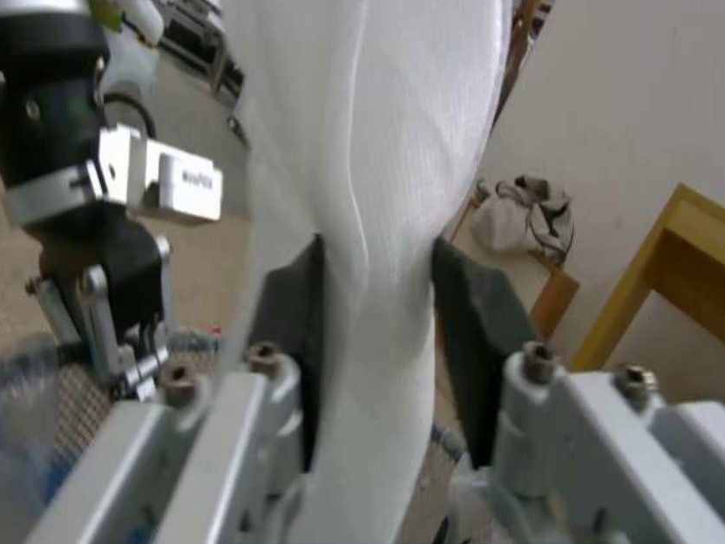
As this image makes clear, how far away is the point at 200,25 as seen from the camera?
116.46 inches

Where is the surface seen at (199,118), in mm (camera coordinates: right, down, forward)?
(-804, -568, 2069)

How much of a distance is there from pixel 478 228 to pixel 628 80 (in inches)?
35.34

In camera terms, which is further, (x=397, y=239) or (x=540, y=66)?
(x=540, y=66)

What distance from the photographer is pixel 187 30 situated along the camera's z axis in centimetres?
289.6

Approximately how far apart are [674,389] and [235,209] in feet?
5.50

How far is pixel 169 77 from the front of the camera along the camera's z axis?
2.35m

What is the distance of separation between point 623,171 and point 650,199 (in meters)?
0.14

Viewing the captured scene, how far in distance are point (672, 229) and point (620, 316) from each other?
255 mm

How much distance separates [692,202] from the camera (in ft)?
4.14

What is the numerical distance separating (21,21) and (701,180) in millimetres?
2026

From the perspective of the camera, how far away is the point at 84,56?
18.4cm

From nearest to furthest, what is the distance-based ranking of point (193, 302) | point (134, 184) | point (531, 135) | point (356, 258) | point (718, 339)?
point (356, 258) → point (134, 184) → point (193, 302) → point (718, 339) → point (531, 135)

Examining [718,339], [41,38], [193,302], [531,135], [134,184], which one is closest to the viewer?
[41,38]

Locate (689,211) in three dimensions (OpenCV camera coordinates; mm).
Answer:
(972, -135, 1291)

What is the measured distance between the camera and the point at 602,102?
1.89 metres

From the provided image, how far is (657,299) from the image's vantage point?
1678 mm

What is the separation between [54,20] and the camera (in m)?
0.17

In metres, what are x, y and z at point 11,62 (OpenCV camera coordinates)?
(-0.142, -0.064, 0.167)

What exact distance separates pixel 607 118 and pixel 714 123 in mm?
364

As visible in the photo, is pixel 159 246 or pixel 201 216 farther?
pixel 201 216

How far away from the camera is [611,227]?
1.83m

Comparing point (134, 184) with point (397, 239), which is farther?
point (134, 184)
